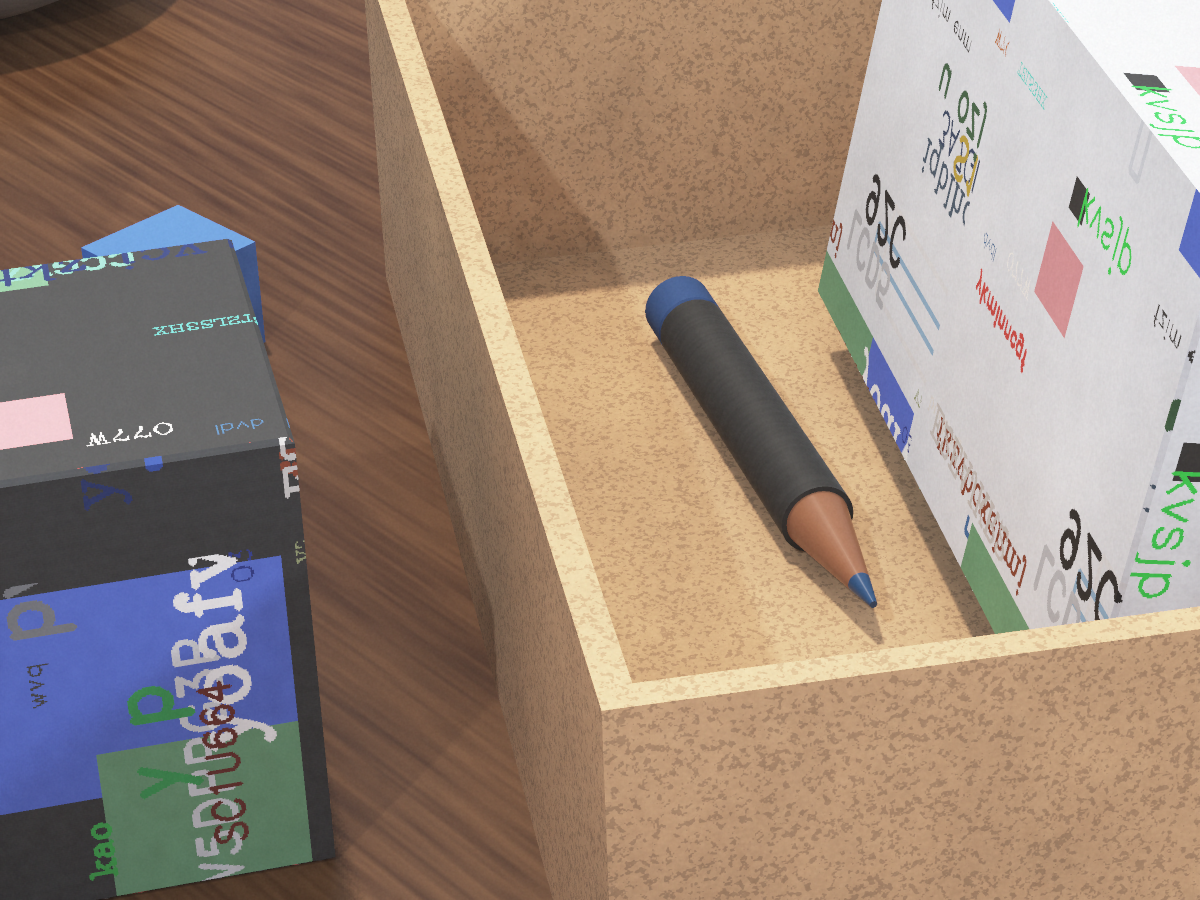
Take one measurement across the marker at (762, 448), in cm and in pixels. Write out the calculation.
Actual size ≈ 1.3 cm
Edge pixels: (738, 465), (798, 424)
Apparent size = √((798 - 738)² + (465 - 424)²) = 73 px
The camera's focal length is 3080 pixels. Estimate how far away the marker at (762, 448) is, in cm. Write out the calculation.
Distance from the camera = focal length · actual size / apparent size = 3080 · 1.3 / 73 = 54.8 cm
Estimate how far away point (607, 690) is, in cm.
39.3
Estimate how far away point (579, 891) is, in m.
0.44
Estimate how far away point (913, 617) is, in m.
0.53
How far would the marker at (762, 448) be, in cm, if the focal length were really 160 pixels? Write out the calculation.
Distance from the camera = focal length · actual size / apparent size = 160 · 1.3 / 73 = 2.8 cm
